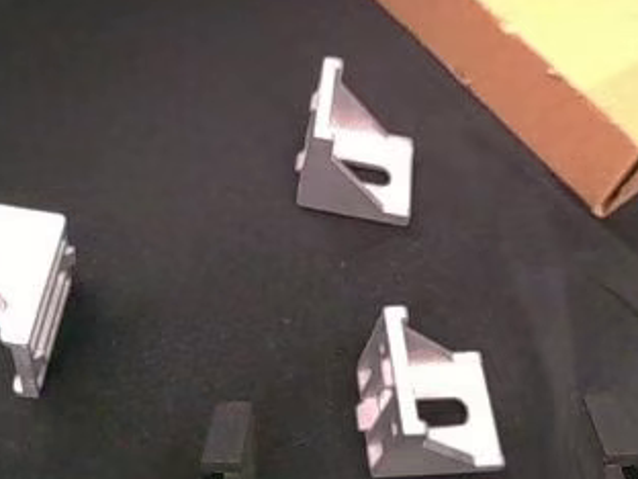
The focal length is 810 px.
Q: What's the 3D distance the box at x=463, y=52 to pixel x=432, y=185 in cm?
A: approximately 6.1 cm
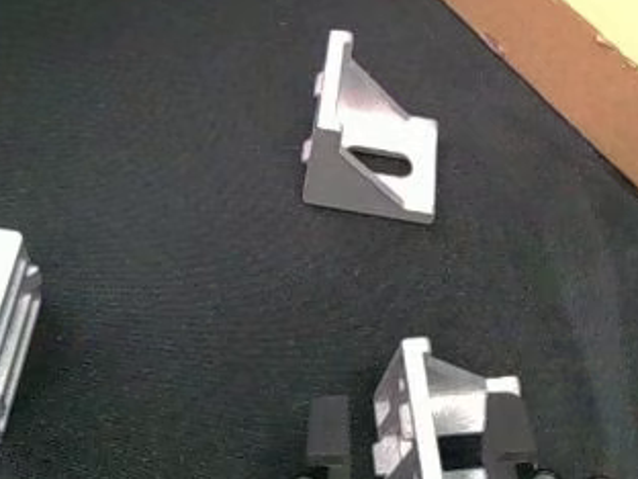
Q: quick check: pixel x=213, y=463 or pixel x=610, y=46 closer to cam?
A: pixel x=213, y=463
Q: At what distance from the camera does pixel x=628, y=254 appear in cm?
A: approximately 24.8 cm
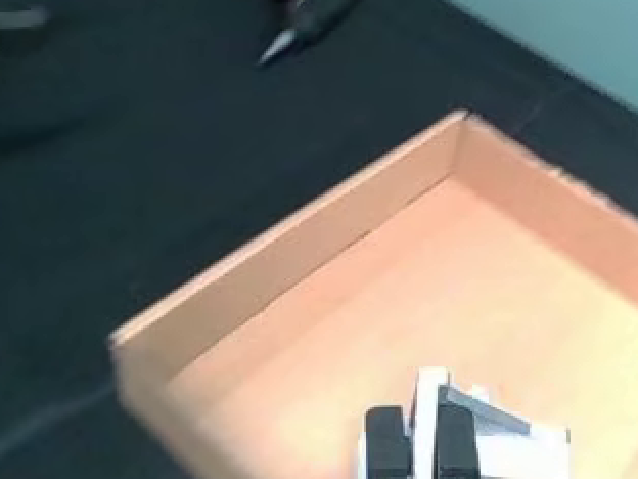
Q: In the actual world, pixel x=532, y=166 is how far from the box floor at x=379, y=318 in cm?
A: approximately 10.2 cm
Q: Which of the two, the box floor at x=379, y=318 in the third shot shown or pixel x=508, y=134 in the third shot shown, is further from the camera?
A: pixel x=508, y=134 in the third shot shown
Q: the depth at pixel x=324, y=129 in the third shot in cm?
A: approximately 43.2 cm
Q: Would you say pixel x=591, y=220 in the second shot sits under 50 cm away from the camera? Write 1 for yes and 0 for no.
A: 1
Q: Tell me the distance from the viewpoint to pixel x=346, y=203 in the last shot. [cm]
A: approximately 35.0 cm
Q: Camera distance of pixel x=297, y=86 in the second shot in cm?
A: approximately 26.2 cm
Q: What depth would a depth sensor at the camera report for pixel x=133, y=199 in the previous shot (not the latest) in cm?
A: approximately 23.6 cm
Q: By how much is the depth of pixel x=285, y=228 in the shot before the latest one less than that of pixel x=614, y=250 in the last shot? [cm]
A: 12.4 cm
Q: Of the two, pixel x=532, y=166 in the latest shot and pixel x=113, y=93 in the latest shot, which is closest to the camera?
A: pixel x=532, y=166 in the latest shot
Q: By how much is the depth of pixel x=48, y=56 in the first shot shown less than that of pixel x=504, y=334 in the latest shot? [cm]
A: 5.4 cm
